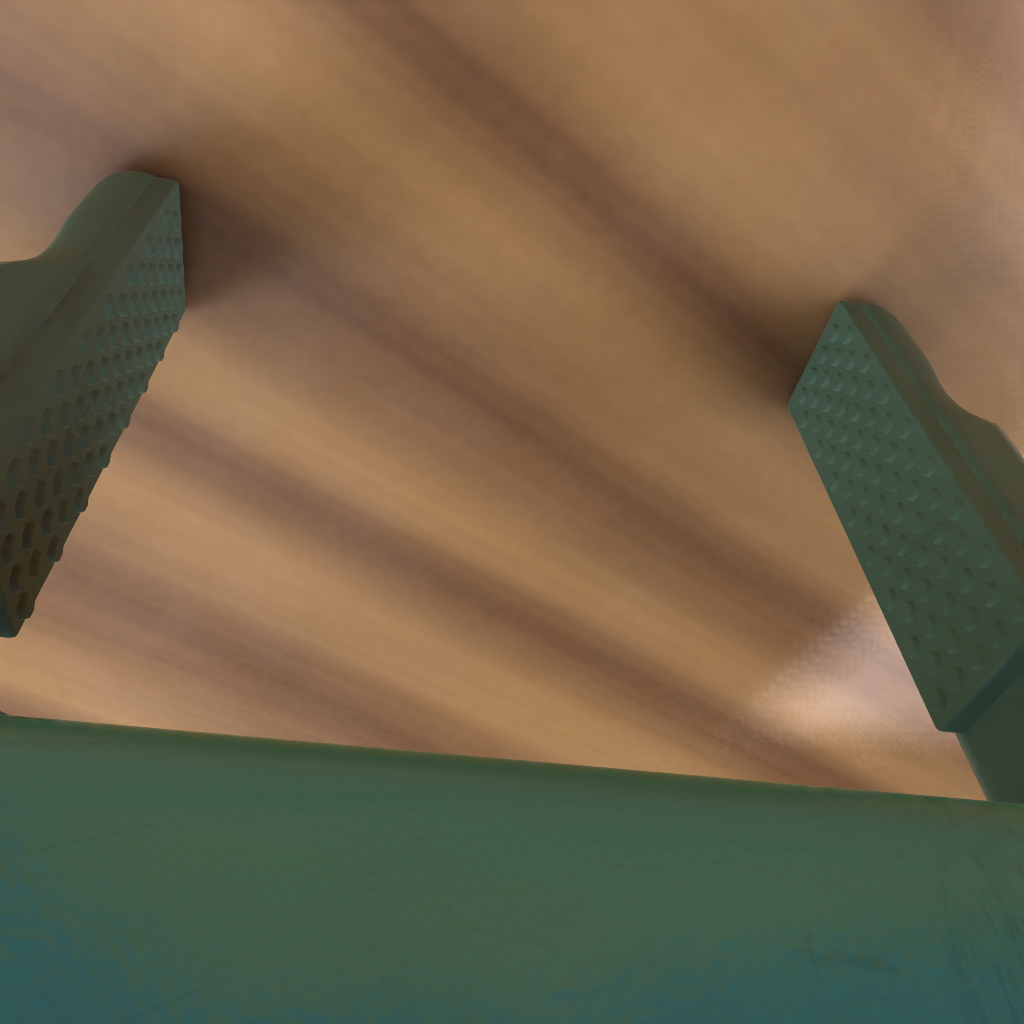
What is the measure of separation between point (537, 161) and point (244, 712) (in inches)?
5.97

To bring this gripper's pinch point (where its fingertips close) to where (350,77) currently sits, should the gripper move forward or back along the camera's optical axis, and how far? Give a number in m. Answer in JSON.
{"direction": "back", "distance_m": 0.023}

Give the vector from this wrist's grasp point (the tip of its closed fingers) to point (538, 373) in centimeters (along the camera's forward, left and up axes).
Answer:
(0.9, -0.4, -1.0)

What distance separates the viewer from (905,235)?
0.137m

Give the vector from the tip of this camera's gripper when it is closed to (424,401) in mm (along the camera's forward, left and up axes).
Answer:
(13, 16, -14)

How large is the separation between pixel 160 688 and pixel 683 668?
0.413 feet

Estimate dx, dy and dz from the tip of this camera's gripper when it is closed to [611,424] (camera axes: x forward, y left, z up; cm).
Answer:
(1.7, -1.8, -1.8)

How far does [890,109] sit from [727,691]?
137mm

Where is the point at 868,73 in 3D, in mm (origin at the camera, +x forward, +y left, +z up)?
(120, -50, 61)

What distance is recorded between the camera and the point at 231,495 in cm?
16.8

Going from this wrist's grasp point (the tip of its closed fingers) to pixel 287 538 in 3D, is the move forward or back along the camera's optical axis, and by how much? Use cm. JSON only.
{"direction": "forward", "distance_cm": 3.4}

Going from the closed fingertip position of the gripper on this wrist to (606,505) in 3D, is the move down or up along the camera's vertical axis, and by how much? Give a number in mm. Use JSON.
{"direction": "down", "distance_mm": 33}

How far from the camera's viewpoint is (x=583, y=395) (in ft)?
0.509

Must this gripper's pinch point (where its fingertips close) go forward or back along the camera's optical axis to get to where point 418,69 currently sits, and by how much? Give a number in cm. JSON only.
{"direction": "back", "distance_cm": 2.4}

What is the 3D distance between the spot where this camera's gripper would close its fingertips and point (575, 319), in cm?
1.1

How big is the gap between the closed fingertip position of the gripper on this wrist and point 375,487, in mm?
47

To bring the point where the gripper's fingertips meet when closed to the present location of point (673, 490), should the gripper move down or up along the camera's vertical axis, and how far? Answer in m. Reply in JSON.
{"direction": "down", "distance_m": 0.030}

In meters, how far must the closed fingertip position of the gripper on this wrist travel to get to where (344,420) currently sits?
0.038

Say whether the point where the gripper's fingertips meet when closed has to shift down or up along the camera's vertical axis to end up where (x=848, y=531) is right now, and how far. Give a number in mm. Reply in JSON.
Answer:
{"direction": "down", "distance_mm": 37}

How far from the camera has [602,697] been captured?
0.215 meters
